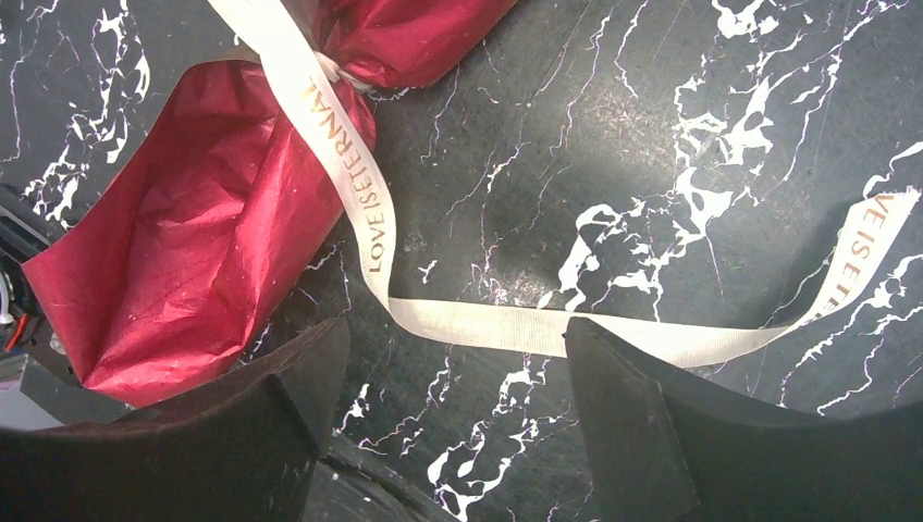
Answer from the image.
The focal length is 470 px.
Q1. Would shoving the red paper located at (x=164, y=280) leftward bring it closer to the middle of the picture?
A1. no

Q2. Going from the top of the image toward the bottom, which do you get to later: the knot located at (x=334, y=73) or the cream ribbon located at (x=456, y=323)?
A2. the cream ribbon

